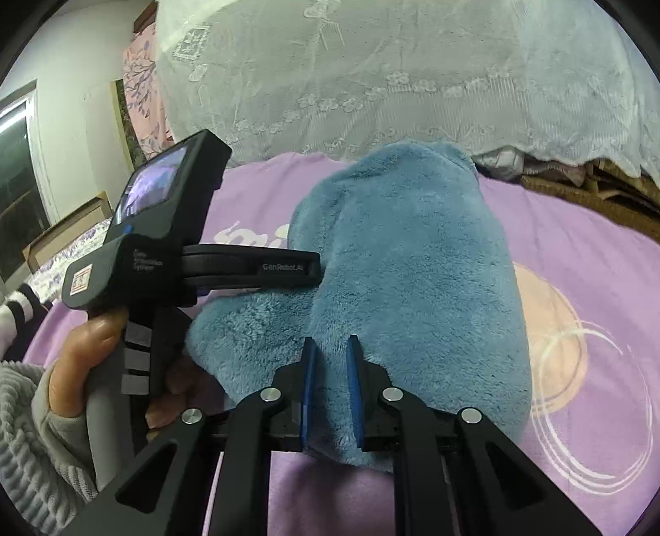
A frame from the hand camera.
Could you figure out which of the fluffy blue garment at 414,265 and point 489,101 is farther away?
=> point 489,101
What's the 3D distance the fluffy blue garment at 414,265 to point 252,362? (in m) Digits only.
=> 0.095
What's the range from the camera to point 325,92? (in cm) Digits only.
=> 51.7
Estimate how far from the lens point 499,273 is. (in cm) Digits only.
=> 11.0
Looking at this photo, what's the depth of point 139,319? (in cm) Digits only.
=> 9.8
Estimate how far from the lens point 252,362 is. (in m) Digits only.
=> 0.116
